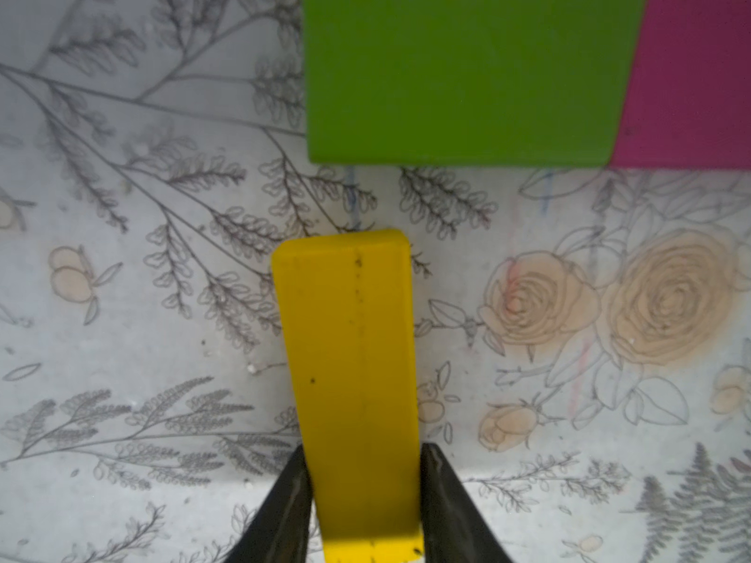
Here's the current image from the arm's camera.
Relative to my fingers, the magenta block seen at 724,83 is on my right.
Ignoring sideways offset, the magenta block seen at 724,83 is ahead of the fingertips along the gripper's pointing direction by one centimetre.
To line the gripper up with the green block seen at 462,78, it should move two centimetres right and nine centimetres up.
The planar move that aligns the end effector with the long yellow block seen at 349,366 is zero centimetres left and four centimetres up.
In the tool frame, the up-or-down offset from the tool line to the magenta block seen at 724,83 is nine centimetres up.
